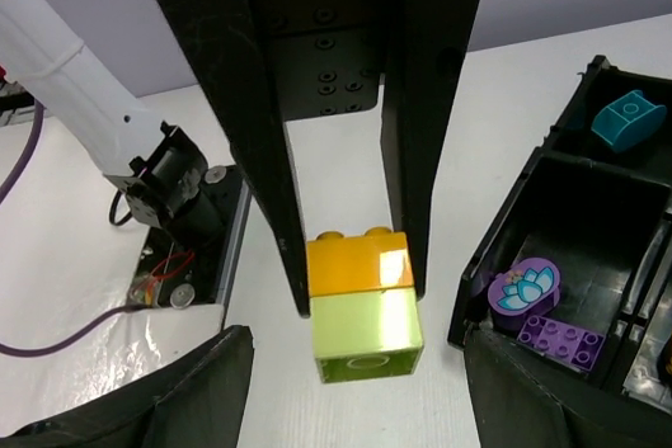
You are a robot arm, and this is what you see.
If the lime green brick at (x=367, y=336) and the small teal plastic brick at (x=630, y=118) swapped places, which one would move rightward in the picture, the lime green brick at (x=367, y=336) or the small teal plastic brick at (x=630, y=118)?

The lime green brick.

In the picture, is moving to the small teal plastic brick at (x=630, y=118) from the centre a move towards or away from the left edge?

Away from.

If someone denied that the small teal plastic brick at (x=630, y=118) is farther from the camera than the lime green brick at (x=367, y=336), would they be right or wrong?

Wrong.

